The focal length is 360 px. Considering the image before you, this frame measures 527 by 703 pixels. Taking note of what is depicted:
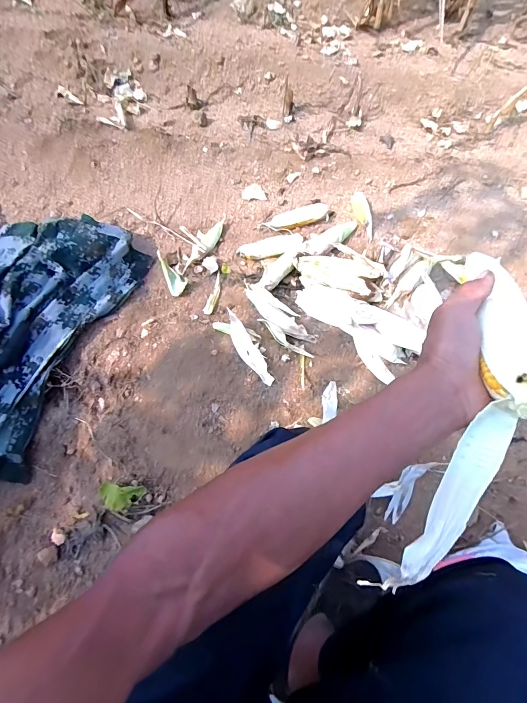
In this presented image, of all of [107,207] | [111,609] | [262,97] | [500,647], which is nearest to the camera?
[111,609]

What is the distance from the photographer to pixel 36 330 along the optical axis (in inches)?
33.48

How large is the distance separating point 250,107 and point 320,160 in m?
0.379

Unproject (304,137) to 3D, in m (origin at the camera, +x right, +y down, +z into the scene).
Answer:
(0.142, -0.742, 1.250)

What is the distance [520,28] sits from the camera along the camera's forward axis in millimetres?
1538

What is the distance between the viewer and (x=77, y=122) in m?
1.221

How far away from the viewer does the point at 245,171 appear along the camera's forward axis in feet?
3.823

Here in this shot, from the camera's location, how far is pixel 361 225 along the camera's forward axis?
1.087 metres

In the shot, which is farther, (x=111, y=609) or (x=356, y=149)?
(x=356, y=149)

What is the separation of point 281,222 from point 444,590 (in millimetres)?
954

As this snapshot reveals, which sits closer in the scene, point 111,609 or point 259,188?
point 111,609

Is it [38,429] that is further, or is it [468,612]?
[38,429]

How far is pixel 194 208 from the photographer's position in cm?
113.3

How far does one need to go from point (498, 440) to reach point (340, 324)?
2.133 feet

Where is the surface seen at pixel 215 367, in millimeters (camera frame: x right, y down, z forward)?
(-112, 38, 845)

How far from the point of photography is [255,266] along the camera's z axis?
1053mm

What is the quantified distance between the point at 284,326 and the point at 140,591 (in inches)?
28.58

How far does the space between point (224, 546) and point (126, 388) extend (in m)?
0.691

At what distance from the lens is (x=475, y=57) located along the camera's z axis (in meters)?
1.452

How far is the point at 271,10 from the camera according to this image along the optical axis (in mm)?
1549

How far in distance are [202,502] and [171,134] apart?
4.325 ft

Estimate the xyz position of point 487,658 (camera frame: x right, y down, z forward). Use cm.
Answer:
(20.1, 27.5, 32.4)

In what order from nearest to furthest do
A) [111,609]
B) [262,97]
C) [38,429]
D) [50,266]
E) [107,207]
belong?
1. [111,609]
2. [38,429]
3. [50,266]
4. [107,207]
5. [262,97]
